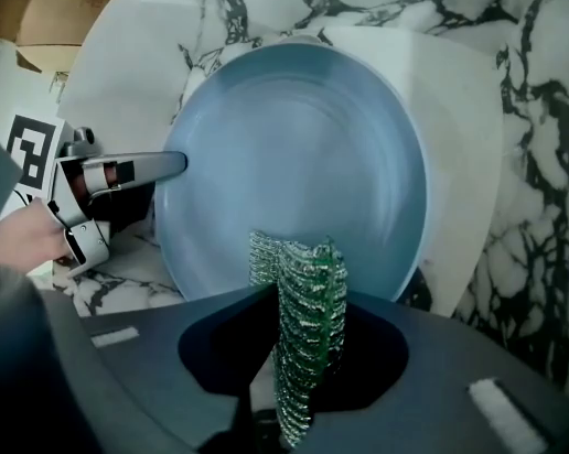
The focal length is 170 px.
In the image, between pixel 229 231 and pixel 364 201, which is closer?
pixel 364 201

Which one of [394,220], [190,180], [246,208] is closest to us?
[394,220]

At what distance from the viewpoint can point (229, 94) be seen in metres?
0.132

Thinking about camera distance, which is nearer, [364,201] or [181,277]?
[364,201]

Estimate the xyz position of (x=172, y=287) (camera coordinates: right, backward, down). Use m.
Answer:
(-0.126, -0.169, 0.070)

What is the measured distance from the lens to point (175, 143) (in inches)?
6.19

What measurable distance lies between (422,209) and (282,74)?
0.146 meters

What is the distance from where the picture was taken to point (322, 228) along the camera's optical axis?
117 mm

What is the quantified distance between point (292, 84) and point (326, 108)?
0.130 ft

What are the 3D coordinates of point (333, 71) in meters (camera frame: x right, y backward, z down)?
(0.032, -0.081, -0.105)

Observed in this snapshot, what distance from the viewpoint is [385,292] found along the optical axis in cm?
8.2

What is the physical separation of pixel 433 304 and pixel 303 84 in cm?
19.8

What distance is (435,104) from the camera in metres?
0.071

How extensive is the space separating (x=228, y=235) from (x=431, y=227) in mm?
166

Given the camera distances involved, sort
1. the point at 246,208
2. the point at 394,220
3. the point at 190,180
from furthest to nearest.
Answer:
the point at 190,180, the point at 246,208, the point at 394,220

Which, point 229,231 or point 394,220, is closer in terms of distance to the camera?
point 394,220

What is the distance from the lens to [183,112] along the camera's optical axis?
140mm

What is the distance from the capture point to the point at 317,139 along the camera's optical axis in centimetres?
11.0

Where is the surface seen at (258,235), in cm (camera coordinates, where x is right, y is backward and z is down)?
(-2.2, -14.0, 0.7)

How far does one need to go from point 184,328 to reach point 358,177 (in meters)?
0.121

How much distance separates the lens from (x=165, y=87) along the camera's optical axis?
0.568ft

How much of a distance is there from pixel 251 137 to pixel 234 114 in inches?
1.42

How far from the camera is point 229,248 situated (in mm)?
158
